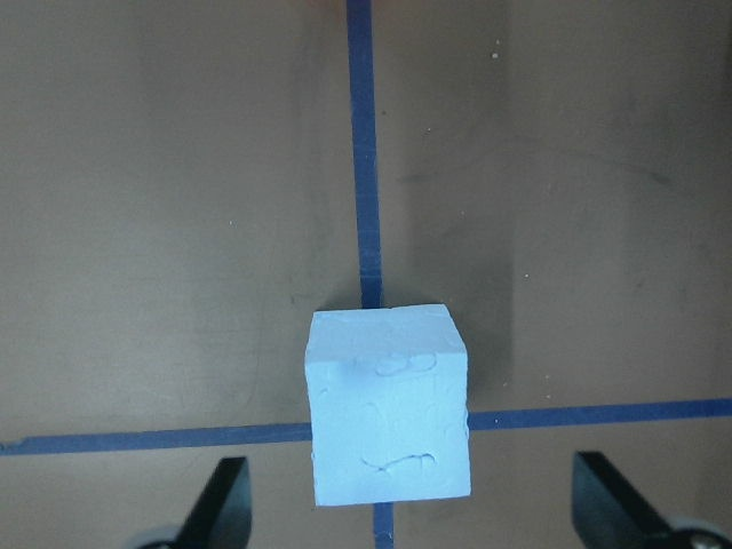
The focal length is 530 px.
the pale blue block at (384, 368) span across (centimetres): 5.5
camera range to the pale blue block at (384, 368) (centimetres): 18.9
